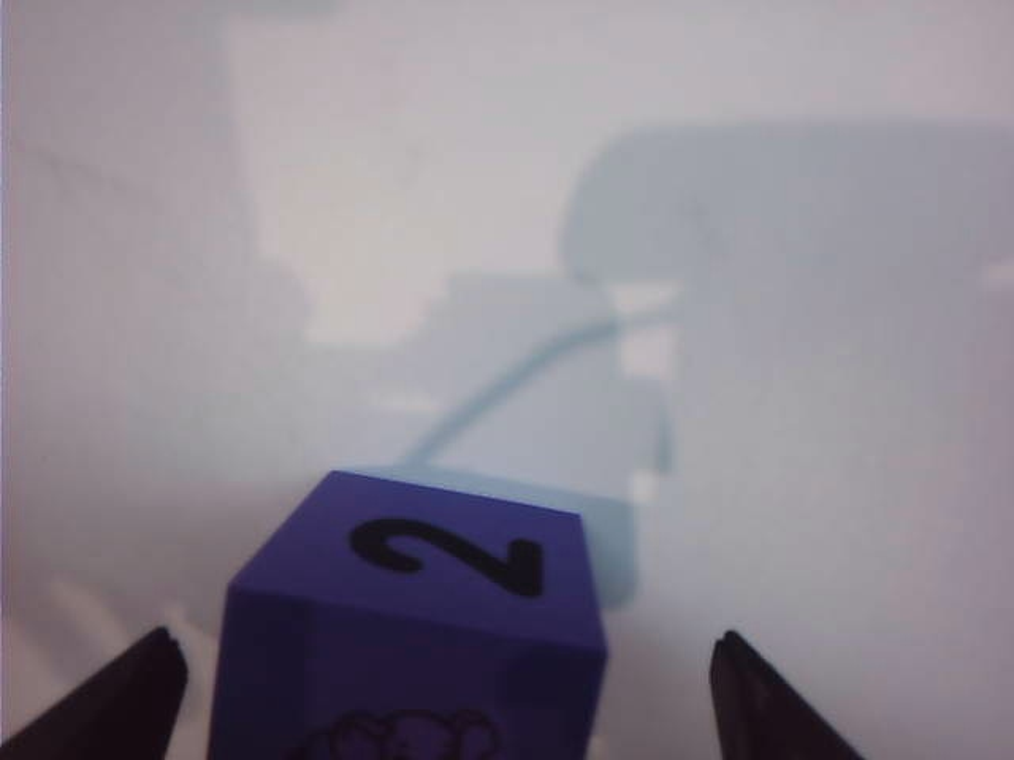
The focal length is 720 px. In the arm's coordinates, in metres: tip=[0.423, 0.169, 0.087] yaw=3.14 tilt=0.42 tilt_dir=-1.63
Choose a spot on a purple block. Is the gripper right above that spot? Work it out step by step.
Purple block: pixel (414, 634)
Where the gripper would land: (448, 657)
Offset right in the picture ≈ -0.004 m
Offset up in the picture ≈ 0.003 m
Picture right, in the arm's axes = (cos(yaw), sin(yaw)) = (cos(3.14), sin(3.14)) = (-1.000, 0.002)
Picture up, in the arm's axes = (-sin(yaw), cos(yaw)) = (-0.002, -1.000)
Move = offset right × picture right + offset up × picture up = -0.004 × (-1.000, 0.002) + 0.003 × (-0.002, -1.000) = (0.004, -0.003) m
Target = tip + move = (0.423, 0.169) + (0.004, -0.003) = (0.427, 0.166) m
Distance to move = √(0.004² + (-0.003)²) = 0.005 m
Lined up (within 0.02 m)? 0.005 < 0.02, so yes
